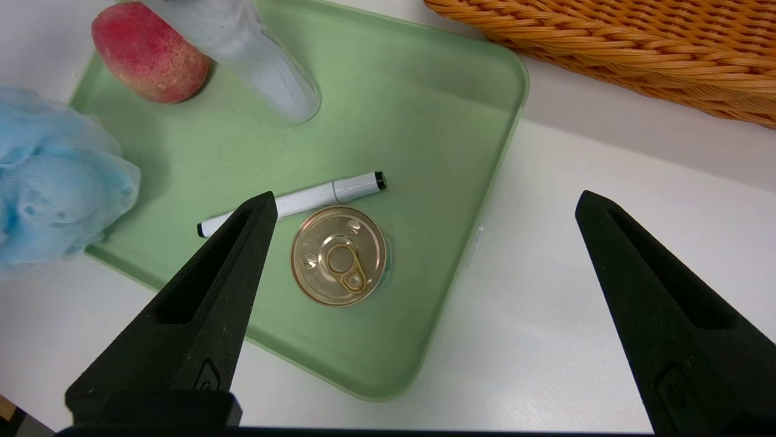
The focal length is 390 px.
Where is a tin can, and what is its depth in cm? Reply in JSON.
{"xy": [341, 249], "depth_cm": 26.0}
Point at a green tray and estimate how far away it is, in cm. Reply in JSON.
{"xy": [424, 87], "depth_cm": 30.4}
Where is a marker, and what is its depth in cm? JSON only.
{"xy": [337, 192], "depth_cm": 28.6}
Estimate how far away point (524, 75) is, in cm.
28.2
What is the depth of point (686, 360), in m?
0.068
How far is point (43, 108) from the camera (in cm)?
25.0
